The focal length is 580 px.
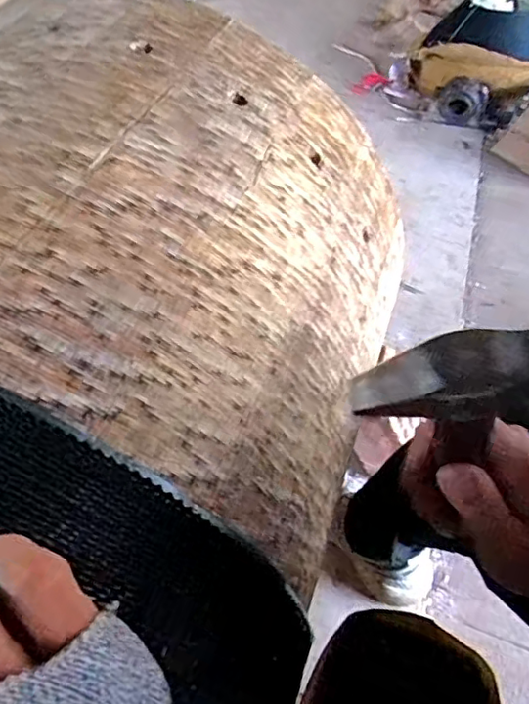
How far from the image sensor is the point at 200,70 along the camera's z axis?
0.493 metres

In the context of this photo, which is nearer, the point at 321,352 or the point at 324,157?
the point at 321,352

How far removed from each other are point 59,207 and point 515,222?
4.159 feet

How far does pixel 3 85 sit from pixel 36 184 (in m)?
0.126

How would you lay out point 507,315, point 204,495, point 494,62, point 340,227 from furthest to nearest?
1. point 494,62
2. point 507,315
3. point 340,227
4. point 204,495

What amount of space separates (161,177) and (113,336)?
13.8cm

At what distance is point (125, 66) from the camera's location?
0.470 meters

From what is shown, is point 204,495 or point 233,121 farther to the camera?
point 233,121

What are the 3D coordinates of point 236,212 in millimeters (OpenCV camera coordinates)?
(-22, -108, 440)

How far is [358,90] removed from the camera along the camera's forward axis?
1857mm

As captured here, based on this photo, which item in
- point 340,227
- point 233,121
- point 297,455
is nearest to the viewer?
point 297,455

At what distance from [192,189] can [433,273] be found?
95.9cm

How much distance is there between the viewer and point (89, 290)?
0.353 metres

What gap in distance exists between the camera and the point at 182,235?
40.4 centimetres

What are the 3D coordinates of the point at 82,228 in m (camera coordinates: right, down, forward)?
(-0.116, -0.079, 0.371)

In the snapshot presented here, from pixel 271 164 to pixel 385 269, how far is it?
199 millimetres

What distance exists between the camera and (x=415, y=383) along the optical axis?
22.2cm

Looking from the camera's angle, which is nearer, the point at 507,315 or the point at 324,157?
the point at 324,157

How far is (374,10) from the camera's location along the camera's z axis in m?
2.215

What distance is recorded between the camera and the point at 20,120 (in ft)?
1.351

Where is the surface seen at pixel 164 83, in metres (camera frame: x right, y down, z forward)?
(-0.084, -0.225, 0.470)

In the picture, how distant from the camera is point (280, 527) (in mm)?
410

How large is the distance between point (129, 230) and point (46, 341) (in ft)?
0.323
